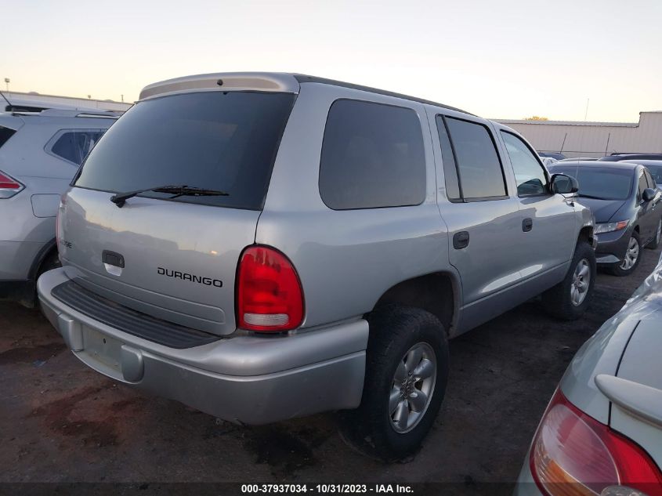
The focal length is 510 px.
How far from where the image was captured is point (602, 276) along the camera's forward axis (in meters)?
6.84

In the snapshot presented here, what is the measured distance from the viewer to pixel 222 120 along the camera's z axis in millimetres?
2299

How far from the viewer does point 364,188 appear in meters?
2.34

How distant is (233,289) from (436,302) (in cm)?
145

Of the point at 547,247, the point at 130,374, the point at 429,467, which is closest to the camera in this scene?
the point at 130,374

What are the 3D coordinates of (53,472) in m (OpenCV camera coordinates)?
(-1.31, 1.06, 2.38)

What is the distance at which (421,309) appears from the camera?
267 centimetres

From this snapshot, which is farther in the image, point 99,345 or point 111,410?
point 111,410

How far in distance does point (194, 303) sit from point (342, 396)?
2.44ft

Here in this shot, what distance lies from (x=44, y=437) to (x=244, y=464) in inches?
43.1

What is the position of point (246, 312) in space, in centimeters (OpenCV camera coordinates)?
(-32, 25, 194)

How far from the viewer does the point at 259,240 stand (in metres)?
1.89

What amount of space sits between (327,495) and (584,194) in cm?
622

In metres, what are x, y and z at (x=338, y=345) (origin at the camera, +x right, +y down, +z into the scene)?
(0.03, 0.40, 2.10)

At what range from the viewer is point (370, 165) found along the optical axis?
2.43 metres

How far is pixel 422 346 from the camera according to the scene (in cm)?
261

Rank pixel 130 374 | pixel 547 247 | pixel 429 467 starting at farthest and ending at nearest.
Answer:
pixel 547 247, pixel 429 467, pixel 130 374

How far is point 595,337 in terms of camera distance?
1.67m

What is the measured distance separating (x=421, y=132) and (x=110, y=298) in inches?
71.7

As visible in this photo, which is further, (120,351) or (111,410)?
(111,410)

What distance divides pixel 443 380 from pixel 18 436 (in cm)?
228

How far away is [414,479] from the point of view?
245cm

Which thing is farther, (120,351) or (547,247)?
(547,247)
